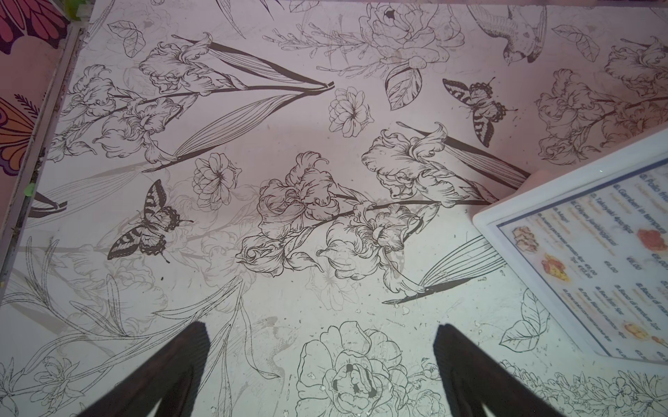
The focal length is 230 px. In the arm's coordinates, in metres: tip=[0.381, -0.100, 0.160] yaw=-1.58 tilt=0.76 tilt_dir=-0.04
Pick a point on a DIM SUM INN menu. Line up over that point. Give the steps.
DIM SUM INN menu: at (592, 242)
Going straight down, the gripper lands at: (319, 301)
Gap right in the image ≈ 0.216 m
Gap up in the image ≈ 0.046 m
Image right, in the arm's axes = (cos(yaw), sin(yaw)) = (cos(-1.58), sin(-1.58)) = (-0.009, -1.000)
Image up, in the arm's axes = (-sin(yaw), cos(yaw)) = (1.000, -0.009)
Move = gap right × image right + gap up × image up = 0.216 × (-0.009, -1.000) + 0.046 × (1.000, -0.009) = (0.044, -0.216) m
Target = tip + move = (0.381, -0.100) + (0.044, -0.216) = (0.425, -0.316) m
Length of the move = √(0.044² + (-0.216)²) = 0.220 m
Already lined up (within 0.02 m)? 0.220 ≥ 0.02, so no
